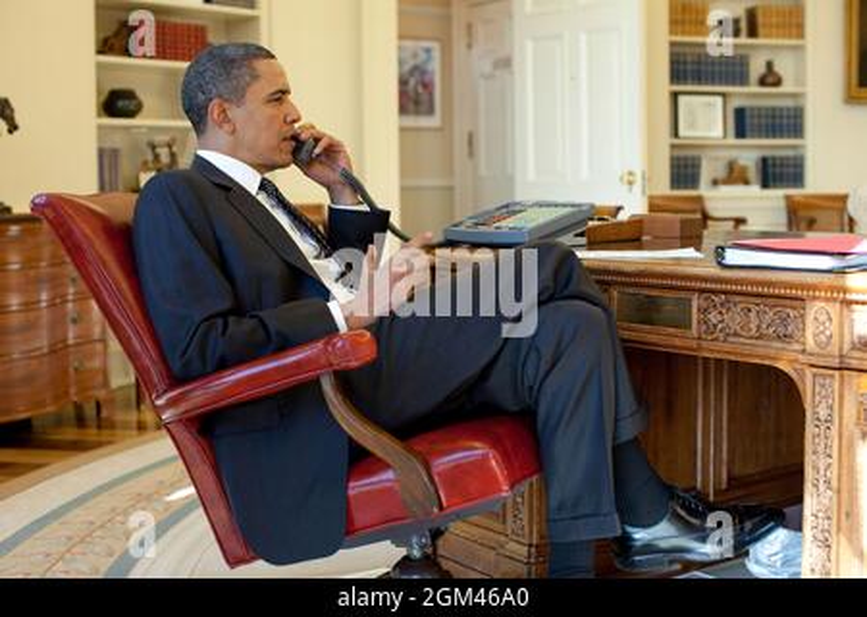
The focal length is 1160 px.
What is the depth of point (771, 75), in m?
7.426
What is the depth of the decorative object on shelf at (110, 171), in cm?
548.0
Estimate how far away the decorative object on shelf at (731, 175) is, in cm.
742.6
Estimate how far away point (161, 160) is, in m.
5.750
